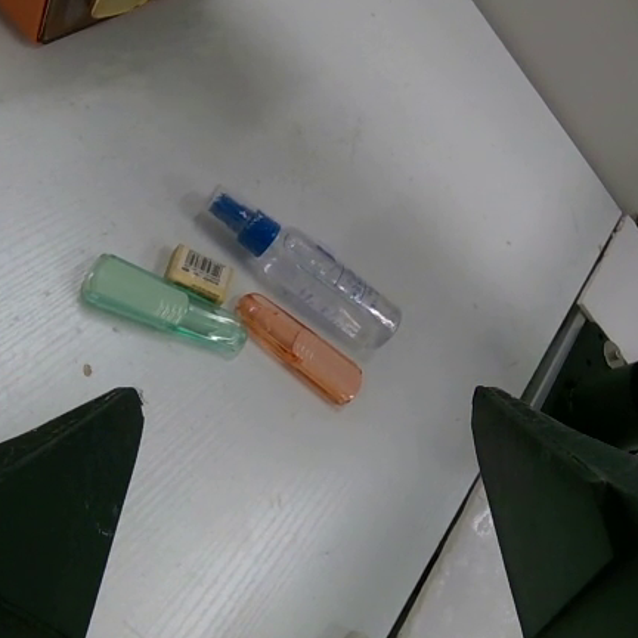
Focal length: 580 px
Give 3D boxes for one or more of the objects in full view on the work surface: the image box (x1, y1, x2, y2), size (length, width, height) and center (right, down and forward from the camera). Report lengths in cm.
- clear spray bottle: [210, 188, 402, 350], [12.8, 2.7, 2.9], [-1.1, -2.5, 33.7] cm

